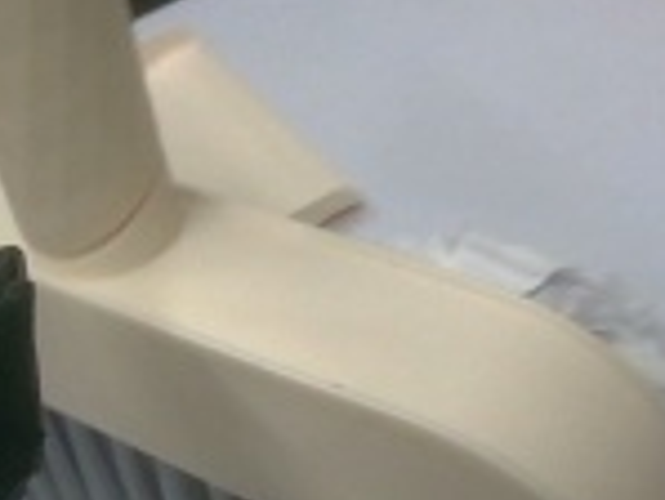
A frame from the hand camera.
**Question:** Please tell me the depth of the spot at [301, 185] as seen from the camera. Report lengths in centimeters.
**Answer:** ~40.7 centimetres.

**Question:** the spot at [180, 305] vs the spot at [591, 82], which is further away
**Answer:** The spot at [591, 82].

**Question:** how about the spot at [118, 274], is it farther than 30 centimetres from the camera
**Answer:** No.

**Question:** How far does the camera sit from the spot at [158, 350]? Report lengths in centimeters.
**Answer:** ~14.9 centimetres.

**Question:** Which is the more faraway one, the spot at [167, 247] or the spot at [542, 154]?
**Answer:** The spot at [542, 154].

